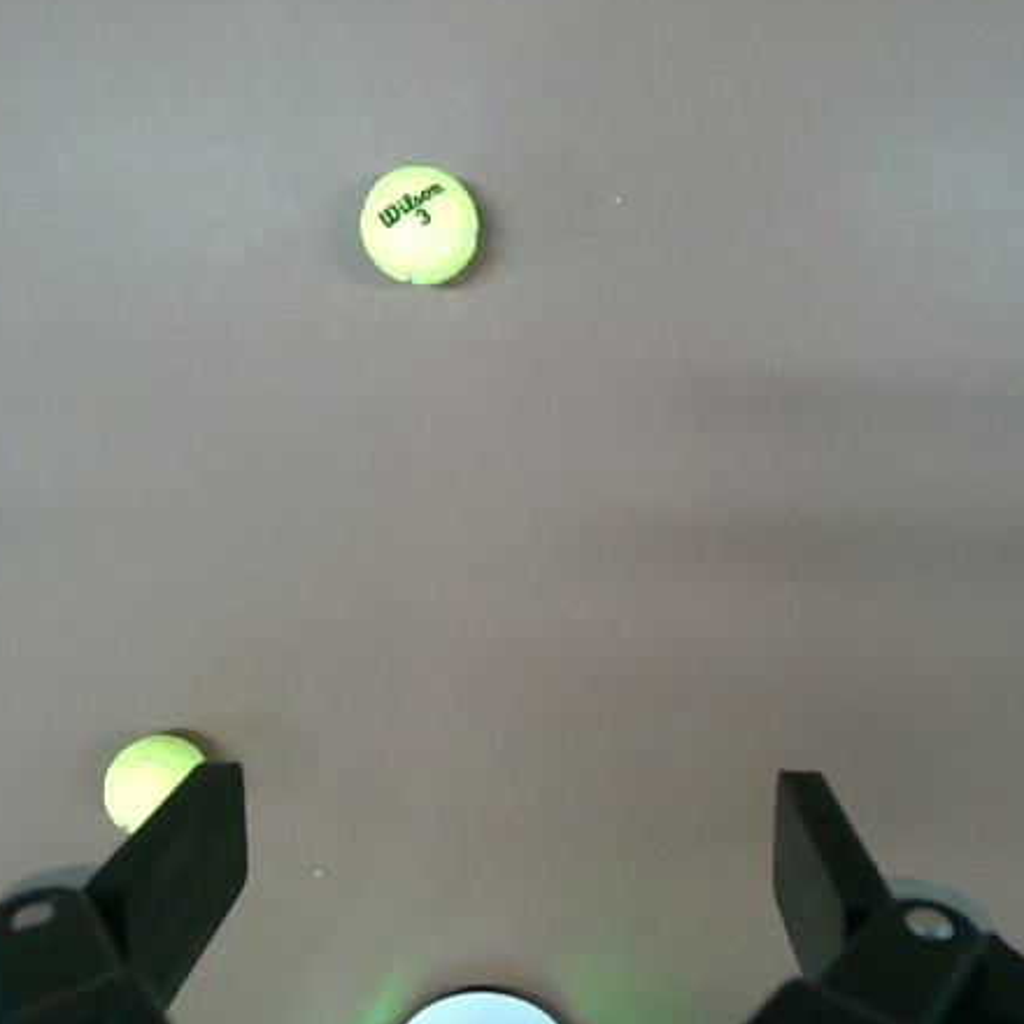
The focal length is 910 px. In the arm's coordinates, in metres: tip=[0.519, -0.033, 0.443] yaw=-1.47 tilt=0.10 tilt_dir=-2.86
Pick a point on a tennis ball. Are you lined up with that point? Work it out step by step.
Tennis ball: pixel (417, 219)
Spot straight below the gripper: (540, 448)
Offset right in the picture ≈ -0.066 m
Offset up in the picture ≈ 0.143 m
Picture right, in the arm's axes = (cos(yaw), sin(yaw)) = (cos(-1.47), sin(-1.47)) = (0.101, -0.995)
Picture up, in the arm's axes = (-sin(yaw), cos(yaw)) = (0.995, 0.101)
Move = offset right · picture right + offset up · picture up = -0.066 · (0.101, -0.995) + 0.143 · (0.995, 0.101) = (0.136, 0.080) m
New position = tip + move = (0.519, -0.033) + (0.136, 0.080) = (0.655, 0.047) m
Length of the move = √(0.136² + 0.080²) = 0.158 m
Lined up (within 0.02 m)? 0.158 ≥ 0.02, so no
